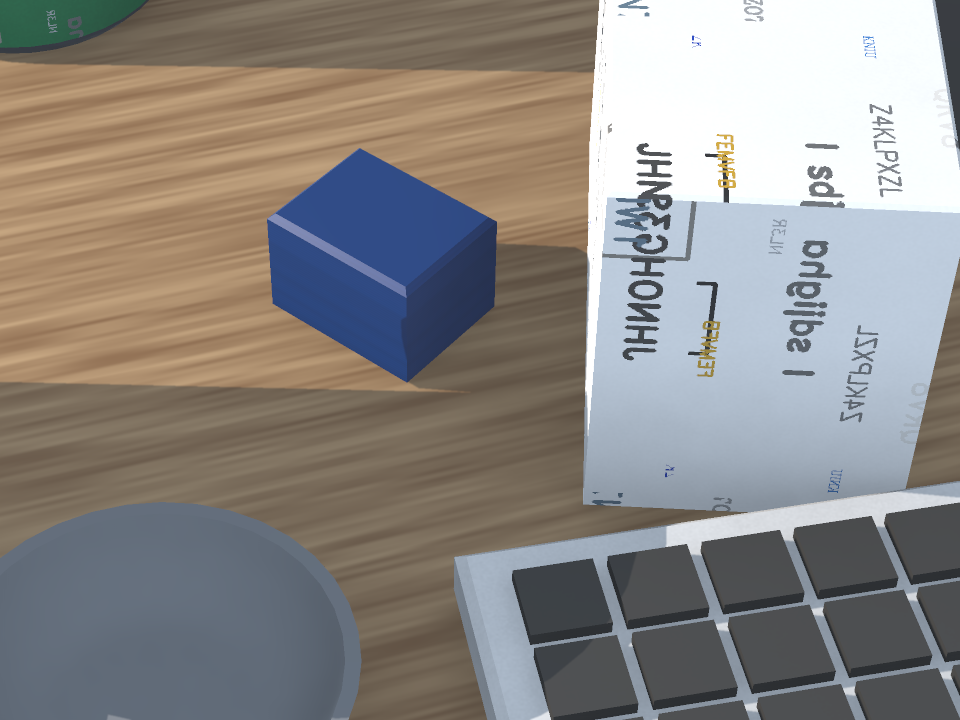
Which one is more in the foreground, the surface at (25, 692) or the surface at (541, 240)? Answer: The surface at (25, 692).
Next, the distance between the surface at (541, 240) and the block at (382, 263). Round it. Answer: Approximately 6 centimetres.
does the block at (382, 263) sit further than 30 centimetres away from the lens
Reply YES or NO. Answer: YES.
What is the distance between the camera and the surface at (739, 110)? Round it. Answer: Approximately 42 centimetres.
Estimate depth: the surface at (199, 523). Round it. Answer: Approximately 43 centimetres.
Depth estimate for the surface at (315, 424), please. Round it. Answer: Approximately 48 centimetres.
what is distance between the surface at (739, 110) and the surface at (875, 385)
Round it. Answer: Approximately 6 centimetres.
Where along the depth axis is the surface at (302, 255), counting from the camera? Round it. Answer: Approximately 48 centimetres.
